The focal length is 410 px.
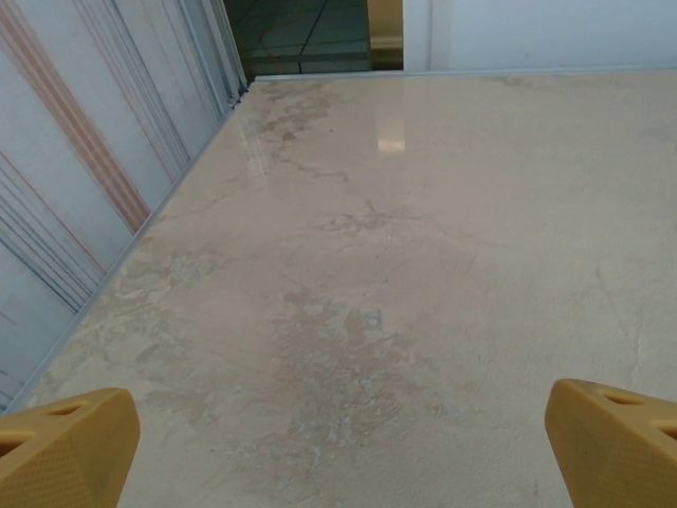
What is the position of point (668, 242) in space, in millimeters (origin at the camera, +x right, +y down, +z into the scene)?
(232, -6, 284)

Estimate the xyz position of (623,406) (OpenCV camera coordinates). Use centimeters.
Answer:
(5.3, 2.9, 7.5)

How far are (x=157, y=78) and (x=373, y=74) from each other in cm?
25.8

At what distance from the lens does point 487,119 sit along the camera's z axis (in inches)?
16.42

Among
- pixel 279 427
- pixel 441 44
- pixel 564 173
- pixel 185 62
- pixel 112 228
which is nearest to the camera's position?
pixel 279 427

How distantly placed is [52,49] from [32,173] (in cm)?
10.5

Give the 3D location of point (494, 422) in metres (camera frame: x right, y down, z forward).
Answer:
(0.087, 0.093, 0.222)

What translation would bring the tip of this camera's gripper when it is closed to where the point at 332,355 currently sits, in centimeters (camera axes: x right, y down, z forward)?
(-0.2, 3.2, 17.0)

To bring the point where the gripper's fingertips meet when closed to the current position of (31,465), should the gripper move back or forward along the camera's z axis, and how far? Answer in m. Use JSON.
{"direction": "back", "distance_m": 0.029}

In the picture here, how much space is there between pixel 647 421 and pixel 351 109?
44.2cm

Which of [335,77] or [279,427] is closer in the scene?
[279,427]

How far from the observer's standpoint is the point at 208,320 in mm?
296

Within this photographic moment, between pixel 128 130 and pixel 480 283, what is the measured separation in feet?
1.241

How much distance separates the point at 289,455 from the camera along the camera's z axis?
22.6 cm

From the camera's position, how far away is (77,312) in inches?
15.00

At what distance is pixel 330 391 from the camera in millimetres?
247

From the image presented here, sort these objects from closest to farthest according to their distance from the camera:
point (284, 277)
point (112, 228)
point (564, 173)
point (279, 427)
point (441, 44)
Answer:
point (279, 427) → point (284, 277) → point (564, 173) → point (112, 228) → point (441, 44)

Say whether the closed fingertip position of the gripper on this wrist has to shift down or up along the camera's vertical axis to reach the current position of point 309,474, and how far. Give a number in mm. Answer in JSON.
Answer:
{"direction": "down", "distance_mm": 84}

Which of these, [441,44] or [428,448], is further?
[441,44]

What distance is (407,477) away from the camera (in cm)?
21.0

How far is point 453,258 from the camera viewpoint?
0.302m

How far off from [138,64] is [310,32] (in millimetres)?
2406

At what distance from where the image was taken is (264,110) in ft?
1.623

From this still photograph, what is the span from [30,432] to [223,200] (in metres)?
0.331

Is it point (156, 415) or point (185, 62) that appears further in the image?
point (185, 62)

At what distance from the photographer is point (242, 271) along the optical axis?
12.71 inches

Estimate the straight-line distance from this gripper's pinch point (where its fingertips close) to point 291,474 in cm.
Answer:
15.3
